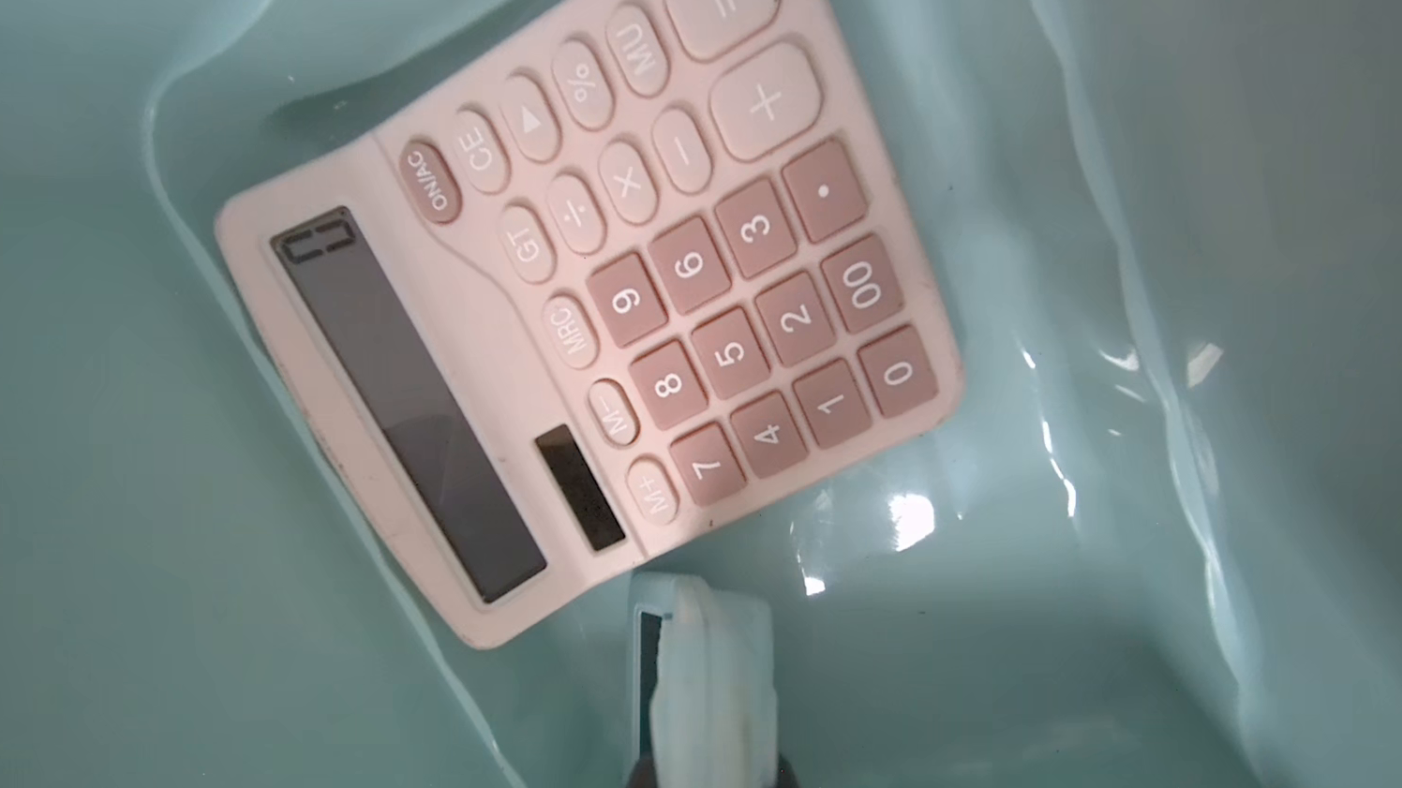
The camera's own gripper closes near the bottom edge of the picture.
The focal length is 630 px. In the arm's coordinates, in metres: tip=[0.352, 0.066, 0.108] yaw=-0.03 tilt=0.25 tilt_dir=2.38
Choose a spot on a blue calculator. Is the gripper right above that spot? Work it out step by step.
Blue calculator: pixel (711, 674)
Spot straight below the gripper: (780, 514)
Offset right in the picture: about 0.001 m
Offset up in the picture: about 0.026 m (measured parallel to the ground, though from here the point appears below the landing spot)
Picture right, in the arm's axes = (cos(yaw), sin(yaw)) = (cos(-0.03), sin(-0.03)) = (1.000, -0.030)
Picture up, in the arm's axes = (-sin(yaw), cos(yaw)) = (0.030, 1.000)
Move = offset right * picture right + offset up * picture up = 0.001 * (1.000, -0.030) + 0.026 * (0.030, 1.000) = (0.002, 0.026) m
Target = tip + move = (0.352, 0.066) + (0.002, 0.026) = (0.354, 0.092) m
Distance to move = sqrt(0.002^2 + 0.026^2) = 0.026 m
Lined up (within 0.02 m)? 0.026 >= 0.02, so no
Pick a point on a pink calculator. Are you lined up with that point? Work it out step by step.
Pink calculator: pixel (592, 284)
Spot straight below the gripper: (780, 514)
Offset right in the picture: about -0.042 m
Offset up in the picture: about 0.063 m
Picture right, in the arm's axes = (cos(yaw), sin(yaw)) = (cos(-0.03), sin(-0.03)) = (1.000, -0.030)
Picture up, in the arm's axes = (-sin(yaw), cos(yaw)) = (0.030, 1.000)
Move = offset right * picture right + offset up * picture up = -0.042 * (1.000, -0.030) + 0.063 * (0.030, 1.000) = (-0.040, 0.064) m
Target = tip + move = (0.352, 0.066) + (-0.040, 0.064) = (0.312, 0.130) m
Distance to move = sqrt((-0.040)^2 + 0.064^2) = 0.075 m
Lined up (within 0.02 m)? 0.075 >= 0.02, so no
